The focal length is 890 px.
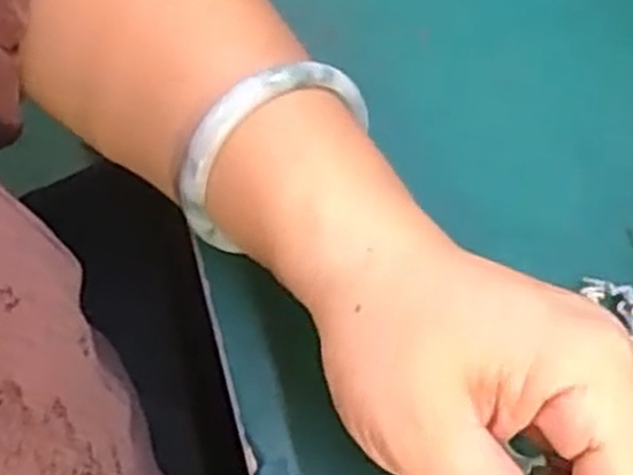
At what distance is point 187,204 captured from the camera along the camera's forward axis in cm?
27.2

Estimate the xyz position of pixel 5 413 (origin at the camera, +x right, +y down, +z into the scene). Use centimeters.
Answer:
(-7.5, 4.2, 21.3)

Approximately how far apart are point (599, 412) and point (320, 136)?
11.1cm

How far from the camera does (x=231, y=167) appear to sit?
0.842 feet

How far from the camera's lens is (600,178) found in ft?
1.163

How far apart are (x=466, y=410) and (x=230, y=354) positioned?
0.122 metres

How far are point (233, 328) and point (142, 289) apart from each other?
169 mm

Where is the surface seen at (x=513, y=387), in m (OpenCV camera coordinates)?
(0.046, 0.035, 0.209)

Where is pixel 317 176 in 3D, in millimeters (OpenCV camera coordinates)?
(0, -18, 253)

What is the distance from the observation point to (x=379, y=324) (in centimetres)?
22.0

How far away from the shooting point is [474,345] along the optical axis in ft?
0.689

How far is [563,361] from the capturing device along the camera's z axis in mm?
204

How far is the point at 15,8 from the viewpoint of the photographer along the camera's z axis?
0.276m

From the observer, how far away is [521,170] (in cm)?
36.7

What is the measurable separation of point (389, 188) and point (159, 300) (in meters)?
0.243

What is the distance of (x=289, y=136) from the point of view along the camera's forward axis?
259 millimetres
